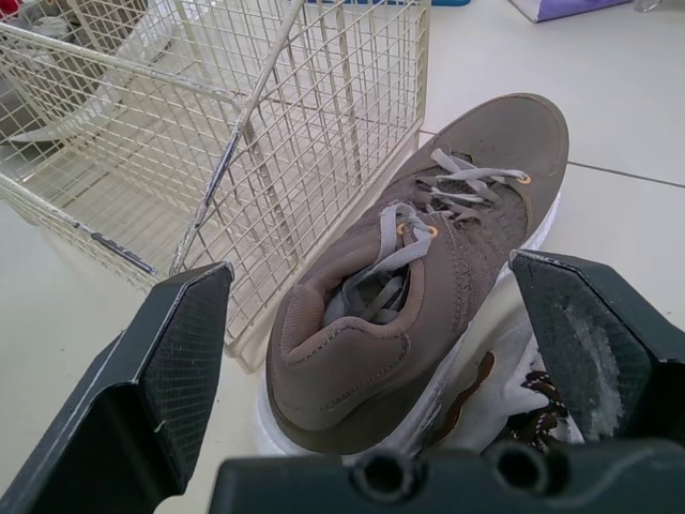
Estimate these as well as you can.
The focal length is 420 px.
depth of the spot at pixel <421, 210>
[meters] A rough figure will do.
0.20 meters
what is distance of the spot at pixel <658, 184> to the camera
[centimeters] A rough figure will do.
26 centimeters
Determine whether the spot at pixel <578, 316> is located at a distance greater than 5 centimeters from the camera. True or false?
true
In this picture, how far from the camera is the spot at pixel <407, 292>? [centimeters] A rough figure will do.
16 centimeters
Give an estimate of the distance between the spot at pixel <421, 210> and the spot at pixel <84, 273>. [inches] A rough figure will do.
9 inches
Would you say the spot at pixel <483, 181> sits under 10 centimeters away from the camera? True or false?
false
